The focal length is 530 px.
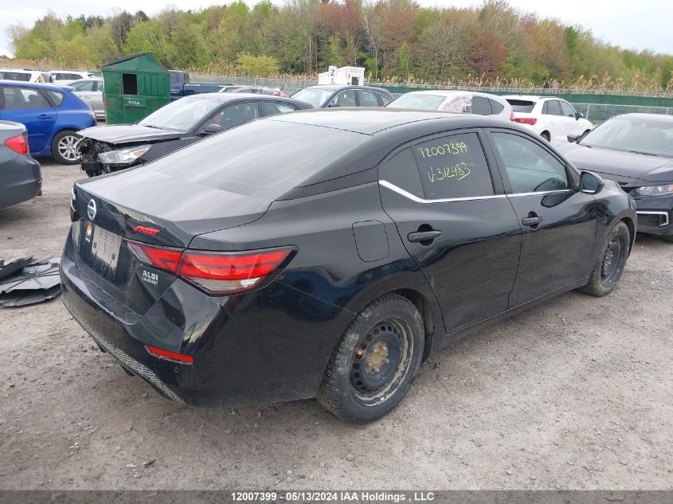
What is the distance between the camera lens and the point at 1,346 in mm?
3609

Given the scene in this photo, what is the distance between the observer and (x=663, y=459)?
281cm

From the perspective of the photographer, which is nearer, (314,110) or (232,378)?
(232,378)

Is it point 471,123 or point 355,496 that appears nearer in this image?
point 355,496

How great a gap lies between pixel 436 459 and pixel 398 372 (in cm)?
54

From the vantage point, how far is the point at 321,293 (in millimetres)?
2486

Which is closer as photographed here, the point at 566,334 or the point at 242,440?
the point at 242,440

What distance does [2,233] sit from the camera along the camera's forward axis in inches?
242

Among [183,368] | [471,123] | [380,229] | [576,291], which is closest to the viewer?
[183,368]

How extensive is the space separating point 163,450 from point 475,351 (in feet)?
7.47

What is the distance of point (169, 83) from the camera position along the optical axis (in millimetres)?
15680

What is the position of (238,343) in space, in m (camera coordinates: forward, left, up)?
(2.33, 0.43, -0.40)

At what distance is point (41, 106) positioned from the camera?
1013cm

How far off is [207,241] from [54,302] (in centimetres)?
276

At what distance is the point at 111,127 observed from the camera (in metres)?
7.79

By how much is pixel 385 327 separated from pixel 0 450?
2043mm

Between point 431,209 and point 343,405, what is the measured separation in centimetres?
119

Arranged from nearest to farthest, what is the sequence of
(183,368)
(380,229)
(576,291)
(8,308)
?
(183,368) → (380,229) → (8,308) → (576,291)

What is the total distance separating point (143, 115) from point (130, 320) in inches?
548

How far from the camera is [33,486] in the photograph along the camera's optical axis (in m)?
2.41

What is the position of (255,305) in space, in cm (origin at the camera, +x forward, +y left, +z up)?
(232, 36, -23)

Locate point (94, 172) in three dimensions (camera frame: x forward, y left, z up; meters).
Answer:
(7.10, 3.24, 1.07)

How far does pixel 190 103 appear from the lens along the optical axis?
828 centimetres
